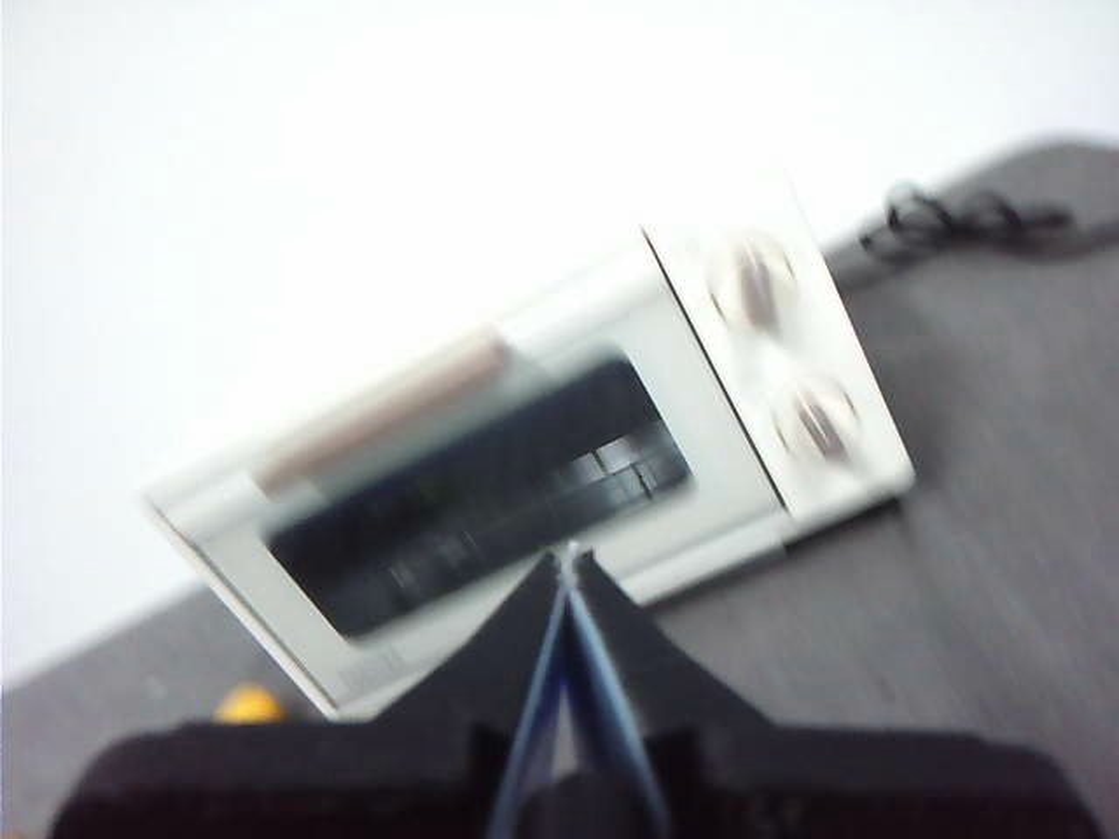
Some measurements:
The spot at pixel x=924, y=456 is 0in above the table.
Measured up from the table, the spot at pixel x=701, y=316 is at 6in.
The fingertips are 8in off the table.
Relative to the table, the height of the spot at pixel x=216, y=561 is 6in.
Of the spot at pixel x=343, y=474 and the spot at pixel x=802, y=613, the spot at pixel x=343, y=474 is higher.
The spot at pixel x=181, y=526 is 7in above the table.
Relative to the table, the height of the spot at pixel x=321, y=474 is 7in.
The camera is 11in above the table.
